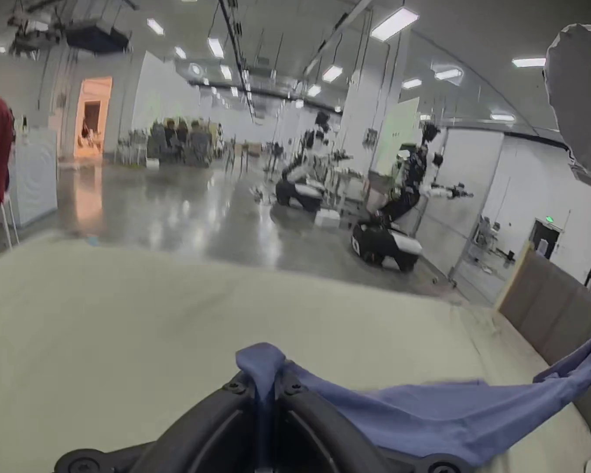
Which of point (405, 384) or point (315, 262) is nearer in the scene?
point (405, 384)

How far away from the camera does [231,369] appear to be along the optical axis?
13.82 inches

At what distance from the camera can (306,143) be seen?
3.626 m

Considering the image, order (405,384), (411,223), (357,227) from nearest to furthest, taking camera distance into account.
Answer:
(405,384) → (357,227) → (411,223)

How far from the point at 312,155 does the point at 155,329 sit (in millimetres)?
3526

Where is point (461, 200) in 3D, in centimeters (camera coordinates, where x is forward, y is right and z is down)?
(247.5, 191.4, -45.6)

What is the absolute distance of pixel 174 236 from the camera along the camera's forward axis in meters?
2.054

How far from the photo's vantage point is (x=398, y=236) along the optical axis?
2305 millimetres

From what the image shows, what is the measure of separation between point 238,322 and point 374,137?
5.969 m

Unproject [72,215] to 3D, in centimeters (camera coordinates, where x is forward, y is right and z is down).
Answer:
(188.6, -230.4, -30.1)

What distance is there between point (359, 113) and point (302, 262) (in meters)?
4.806

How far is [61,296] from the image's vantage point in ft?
1.153

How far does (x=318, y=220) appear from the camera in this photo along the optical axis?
3224mm

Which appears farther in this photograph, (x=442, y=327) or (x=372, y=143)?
(x=372, y=143)

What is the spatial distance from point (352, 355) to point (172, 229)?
219.5 cm

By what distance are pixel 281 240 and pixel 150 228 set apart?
131.4cm

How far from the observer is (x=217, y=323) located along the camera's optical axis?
0.450 metres

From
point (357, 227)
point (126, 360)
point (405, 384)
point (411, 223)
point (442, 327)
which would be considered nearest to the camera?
point (126, 360)

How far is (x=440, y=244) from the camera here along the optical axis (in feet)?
8.965

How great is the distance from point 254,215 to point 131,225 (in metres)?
1.512

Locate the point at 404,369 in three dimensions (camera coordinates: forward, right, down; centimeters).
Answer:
(45.3, 24.3, 27.7)

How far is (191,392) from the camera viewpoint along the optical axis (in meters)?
0.285

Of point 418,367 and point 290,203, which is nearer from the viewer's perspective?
point 418,367
